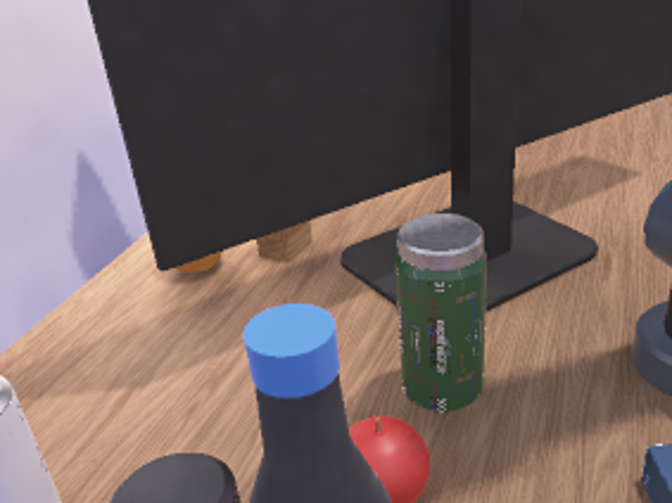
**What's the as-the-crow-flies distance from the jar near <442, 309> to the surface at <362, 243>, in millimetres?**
275

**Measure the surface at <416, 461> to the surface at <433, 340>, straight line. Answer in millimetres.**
92

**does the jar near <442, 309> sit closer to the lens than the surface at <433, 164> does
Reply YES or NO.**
YES

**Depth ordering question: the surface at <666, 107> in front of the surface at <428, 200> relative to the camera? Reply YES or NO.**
NO

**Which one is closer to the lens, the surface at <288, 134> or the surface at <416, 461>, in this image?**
surface at <416, 461>

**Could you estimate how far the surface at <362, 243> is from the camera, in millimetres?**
753

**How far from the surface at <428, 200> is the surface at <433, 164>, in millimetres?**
199

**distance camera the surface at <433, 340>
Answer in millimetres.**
499

